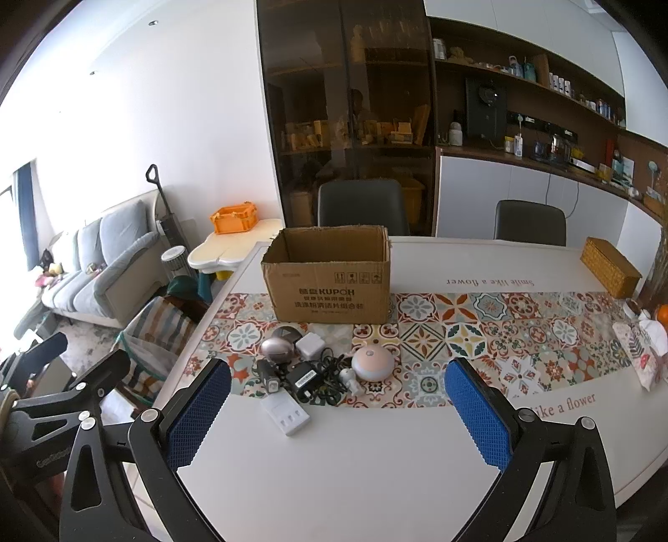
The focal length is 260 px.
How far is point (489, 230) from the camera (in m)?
1.163
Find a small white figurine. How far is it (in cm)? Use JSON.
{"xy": [351, 380], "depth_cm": 38.2}
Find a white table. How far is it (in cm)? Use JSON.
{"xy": [355, 459], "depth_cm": 29.8}
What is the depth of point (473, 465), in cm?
26.0
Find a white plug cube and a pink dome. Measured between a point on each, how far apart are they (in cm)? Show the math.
White plug cube: pixel (310, 345), depth ≈ 44.1 cm
Pink dome: pixel (372, 362), depth ≈ 39.7 cm
Difference across the image ≈ 10.4 cm
Depth difference = 44.1 - 39.7 = 4.4 cm
Total distance = √(difference across the image² + depth difference²) = √(10.4² + 4.4²) = 11.3 cm
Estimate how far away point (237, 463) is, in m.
0.292
